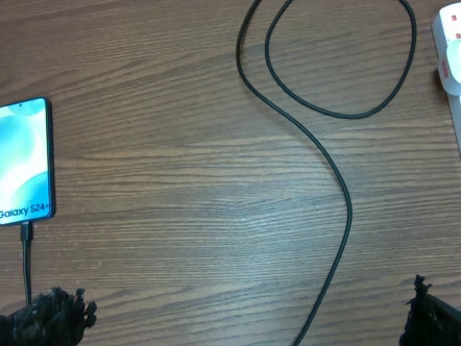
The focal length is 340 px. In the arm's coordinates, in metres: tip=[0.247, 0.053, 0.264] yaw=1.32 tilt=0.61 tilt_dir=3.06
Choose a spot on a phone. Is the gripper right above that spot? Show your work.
Phone: pixel (24, 130)
Spot straight below the gripper: (278, 261)
Gap right in the picture ~ -0.319 m
Gap up in the picture ~ 0.159 m
Picture right, in the arm's axes = (cos(yaw), sin(yaw)) = (cos(1.32), sin(1.32)) = (0.248, 0.969)
Picture up, in the arm's axes = (-sin(yaw), cos(yaw)) = (-0.969, 0.248)
Move = gap right * picture right + gap up * picture up = -0.319 * (0.248, 0.969) + 0.159 * (-0.969, 0.248) = (-0.233, -0.270) m
Goal = tip + move = (0.247, 0.053) + (-0.233, -0.270) = (0.014, -0.217) m
Length of the move = sqrt((-0.233)**2 + (-0.270)**2) = 0.357 m
Lined up (within 0.02 m)? 0.357 >= 0.02, so no
